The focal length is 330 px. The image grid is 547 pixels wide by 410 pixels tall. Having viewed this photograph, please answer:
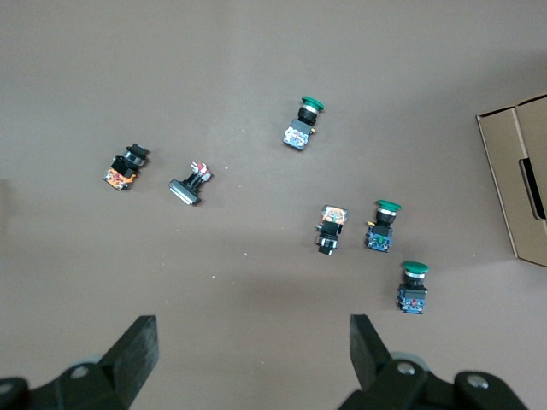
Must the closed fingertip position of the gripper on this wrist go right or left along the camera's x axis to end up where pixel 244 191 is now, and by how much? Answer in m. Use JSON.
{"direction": "left", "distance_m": 0.039}

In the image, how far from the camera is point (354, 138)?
1.730ft

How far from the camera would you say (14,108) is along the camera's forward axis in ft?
1.803

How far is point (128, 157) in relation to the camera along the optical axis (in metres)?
0.514

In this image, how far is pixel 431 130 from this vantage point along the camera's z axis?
20.50 inches

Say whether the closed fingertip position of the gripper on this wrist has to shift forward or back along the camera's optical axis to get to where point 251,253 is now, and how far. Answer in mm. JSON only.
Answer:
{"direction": "forward", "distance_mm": 386}

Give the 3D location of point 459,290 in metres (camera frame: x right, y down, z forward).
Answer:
(0.301, 0.138, 0.537)

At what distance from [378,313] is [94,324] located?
1.601ft

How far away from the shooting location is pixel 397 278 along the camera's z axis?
541 millimetres

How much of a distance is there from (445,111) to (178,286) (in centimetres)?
52.1

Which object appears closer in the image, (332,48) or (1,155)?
(332,48)

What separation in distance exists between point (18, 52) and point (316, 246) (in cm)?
58.7

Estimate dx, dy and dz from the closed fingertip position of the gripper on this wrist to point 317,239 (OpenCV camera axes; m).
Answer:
(0.077, -0.007, 0.362)

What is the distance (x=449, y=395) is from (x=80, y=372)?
0.376ft

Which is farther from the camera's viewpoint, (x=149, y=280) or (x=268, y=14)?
(x=149, y=280)

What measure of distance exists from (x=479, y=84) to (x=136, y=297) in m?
0.659

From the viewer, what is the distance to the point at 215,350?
56.6 centimetres

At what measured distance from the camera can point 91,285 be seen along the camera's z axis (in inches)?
22.34

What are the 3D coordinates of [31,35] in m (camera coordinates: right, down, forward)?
(-0.402, -0.281, 0.540)

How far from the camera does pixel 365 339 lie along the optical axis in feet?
0.410

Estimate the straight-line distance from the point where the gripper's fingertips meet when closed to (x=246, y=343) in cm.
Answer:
43.7

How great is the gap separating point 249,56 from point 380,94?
0.713ft

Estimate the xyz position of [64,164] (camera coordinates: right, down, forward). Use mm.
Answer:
(-356, -71, 553)

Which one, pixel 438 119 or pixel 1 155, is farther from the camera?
pixel 1 155

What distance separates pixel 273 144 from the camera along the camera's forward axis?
0.534m
